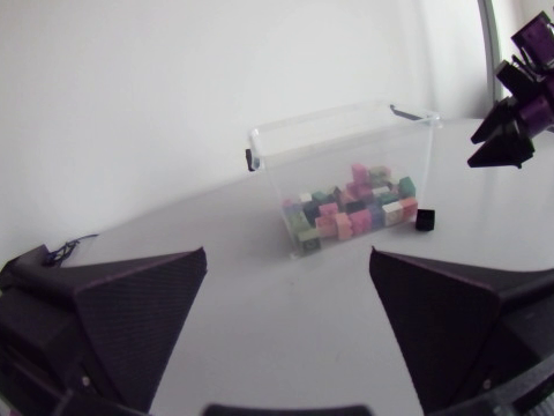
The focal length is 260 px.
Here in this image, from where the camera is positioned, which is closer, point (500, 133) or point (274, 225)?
point (500, 133)

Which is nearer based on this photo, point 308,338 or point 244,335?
point 308,338

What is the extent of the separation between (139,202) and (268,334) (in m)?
0.557

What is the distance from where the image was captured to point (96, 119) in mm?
534

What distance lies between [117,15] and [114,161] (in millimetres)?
392

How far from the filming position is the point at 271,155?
11.74 inches

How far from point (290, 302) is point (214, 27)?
2.115ft

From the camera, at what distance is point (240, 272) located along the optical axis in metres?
0.410

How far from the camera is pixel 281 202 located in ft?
1.130

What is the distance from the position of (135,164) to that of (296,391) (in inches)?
25.19

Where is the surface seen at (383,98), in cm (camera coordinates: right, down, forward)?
(36.9, -37.4, 79.5)

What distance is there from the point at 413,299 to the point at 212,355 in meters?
0.289

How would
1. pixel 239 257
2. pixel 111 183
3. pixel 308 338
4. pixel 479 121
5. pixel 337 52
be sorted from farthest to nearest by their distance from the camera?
pixel 479 121, pixel 337 52, pixel 111 183, pixel 239 257, pixel 308 338

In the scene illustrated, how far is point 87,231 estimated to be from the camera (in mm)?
640

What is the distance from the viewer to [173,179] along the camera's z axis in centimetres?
68.0

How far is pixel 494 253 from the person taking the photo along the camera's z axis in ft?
0.930

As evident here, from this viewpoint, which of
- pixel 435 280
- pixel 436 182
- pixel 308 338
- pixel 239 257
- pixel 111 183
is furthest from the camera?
pixel 111 183

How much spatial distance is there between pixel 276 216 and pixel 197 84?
393 mm

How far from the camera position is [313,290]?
342mm

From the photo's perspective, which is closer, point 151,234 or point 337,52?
point 151,234

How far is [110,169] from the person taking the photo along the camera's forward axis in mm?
602

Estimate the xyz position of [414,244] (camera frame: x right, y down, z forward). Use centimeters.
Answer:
(21.0, 5.9, 36.0)

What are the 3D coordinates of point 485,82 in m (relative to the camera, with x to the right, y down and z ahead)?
(1.133, -0.658, 0.961)
